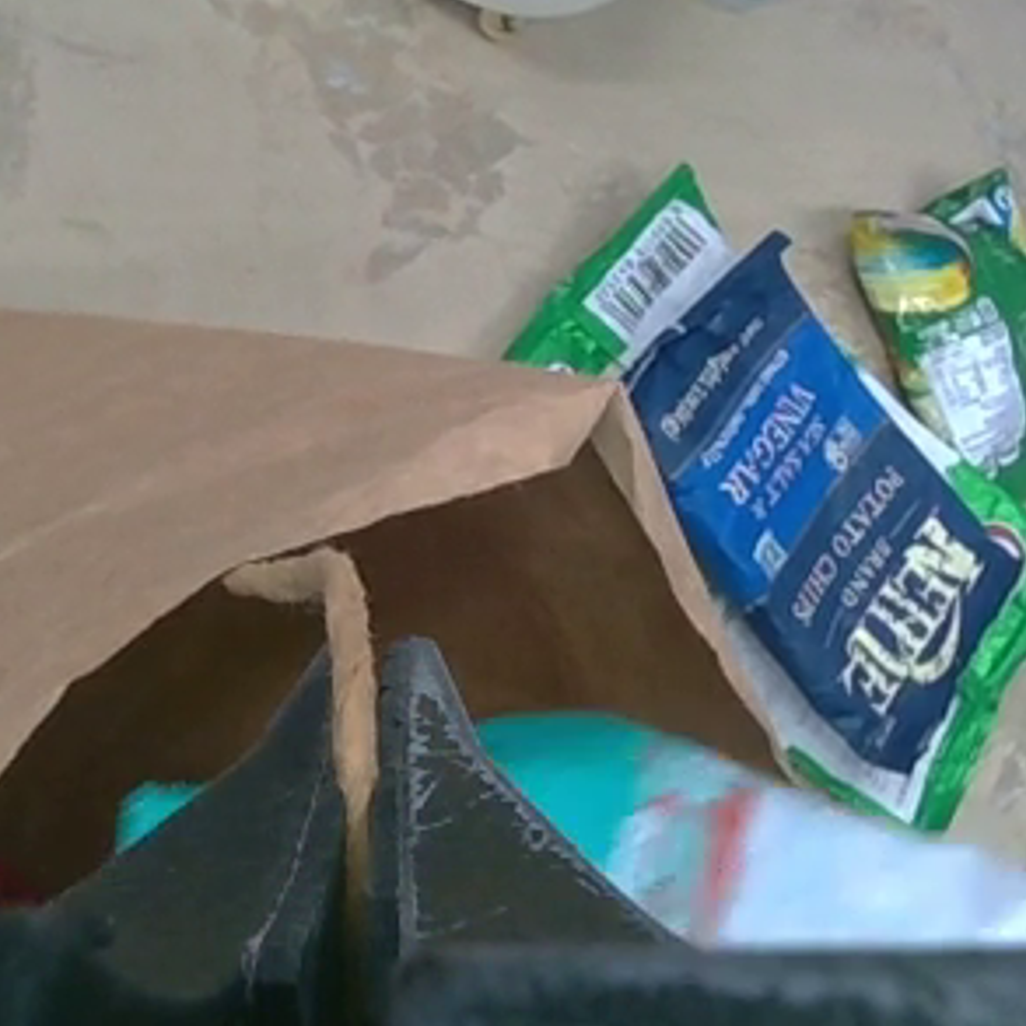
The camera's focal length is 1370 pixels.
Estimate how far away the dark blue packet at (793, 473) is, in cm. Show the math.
True size: about 20.8 cm
Endpoints: (682, 320), (951, 691)
Apparent size = sqrt((951 - 682)^2 + (691 - 320)^2) = 458 px
Depth = focal length * true size / apparent size = 1370 * 20.8 / 458 = 62.2 cm
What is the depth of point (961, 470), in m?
0.680
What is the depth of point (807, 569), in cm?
60.2
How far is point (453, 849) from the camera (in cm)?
8.7
